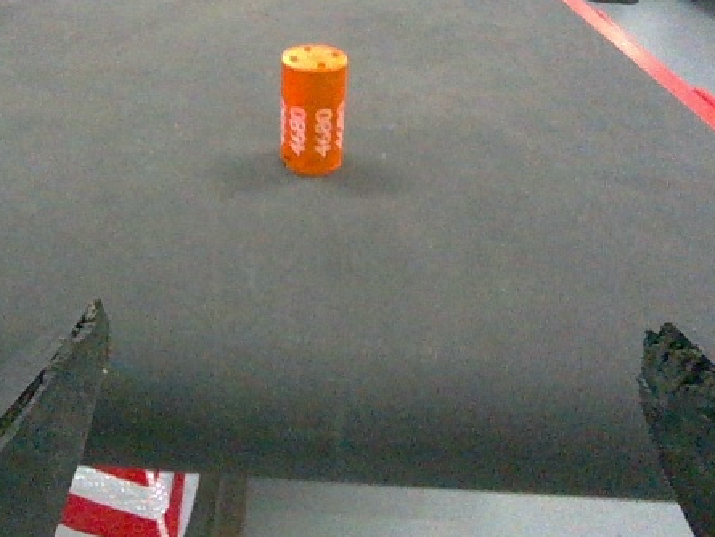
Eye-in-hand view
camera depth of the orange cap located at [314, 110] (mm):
437
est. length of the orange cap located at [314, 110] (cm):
9.3
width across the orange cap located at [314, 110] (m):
0.044
